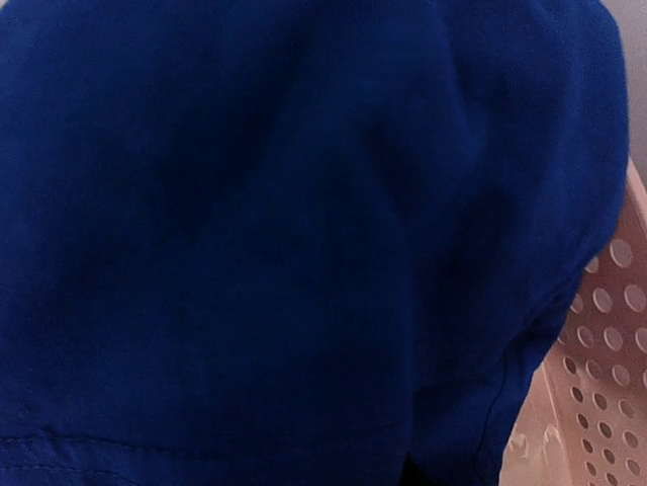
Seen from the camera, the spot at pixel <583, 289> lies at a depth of 99 millimeters.
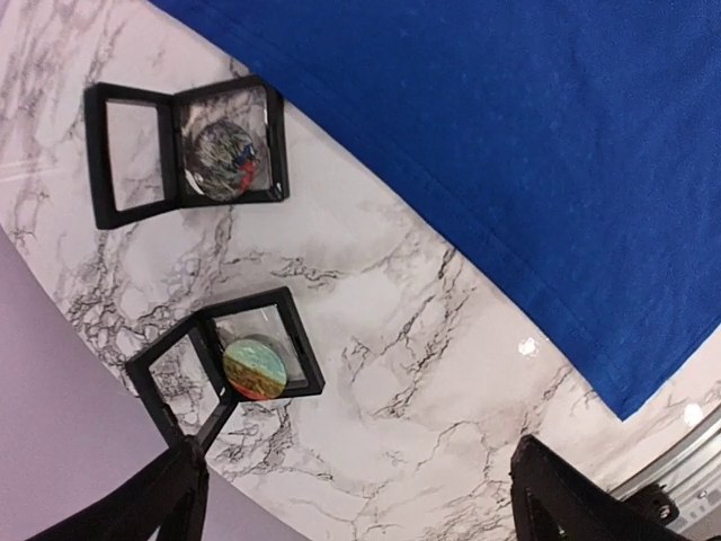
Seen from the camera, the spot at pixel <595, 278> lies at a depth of 176 millimeters.
